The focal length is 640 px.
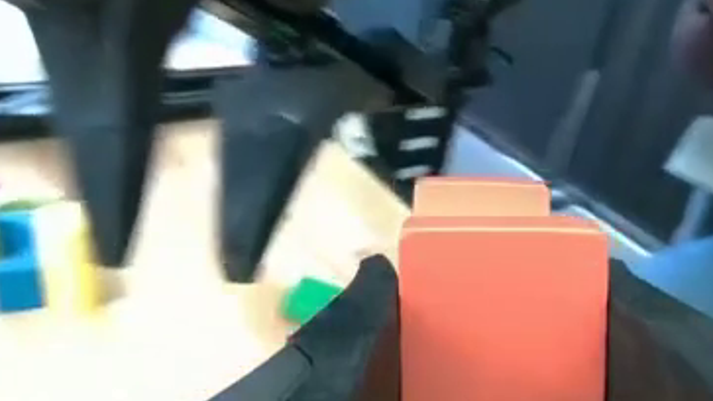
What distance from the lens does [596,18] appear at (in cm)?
199.4

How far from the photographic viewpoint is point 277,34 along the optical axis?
8.25 inches

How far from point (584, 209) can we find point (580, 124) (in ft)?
1.003

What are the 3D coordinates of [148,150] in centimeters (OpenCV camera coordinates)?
(-5.2, -1.3, 16.8)

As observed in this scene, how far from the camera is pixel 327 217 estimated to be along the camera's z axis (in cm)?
51.8

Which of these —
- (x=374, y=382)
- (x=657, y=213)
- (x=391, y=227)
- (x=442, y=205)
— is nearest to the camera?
(x=374, y=382)

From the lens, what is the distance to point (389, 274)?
100 mm

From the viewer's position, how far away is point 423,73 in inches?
9.06

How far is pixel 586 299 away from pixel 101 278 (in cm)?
38.9

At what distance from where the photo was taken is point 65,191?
49.7cm

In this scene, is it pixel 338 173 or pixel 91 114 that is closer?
pixel 91 114

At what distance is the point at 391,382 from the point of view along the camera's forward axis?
0.086 meters

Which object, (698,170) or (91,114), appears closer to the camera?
(91,114)

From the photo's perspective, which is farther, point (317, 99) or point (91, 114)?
point (317, 99)

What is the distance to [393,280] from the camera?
9.6 cm

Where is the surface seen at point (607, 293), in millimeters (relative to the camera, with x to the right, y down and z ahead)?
(36, 13, 88)

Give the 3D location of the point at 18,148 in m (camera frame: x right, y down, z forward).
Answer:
(-0.265, -0.042, 0.535)

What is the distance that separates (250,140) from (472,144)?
2.389m

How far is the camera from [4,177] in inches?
19.64

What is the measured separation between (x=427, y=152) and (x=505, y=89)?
1.727 metres

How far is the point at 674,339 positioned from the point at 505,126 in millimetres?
2479

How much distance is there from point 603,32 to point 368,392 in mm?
2149

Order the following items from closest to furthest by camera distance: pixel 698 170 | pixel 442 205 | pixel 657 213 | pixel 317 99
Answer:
1. pixel 442 205
2. pixel 317 99
3. pixel 698 170
4. pixel 657 213
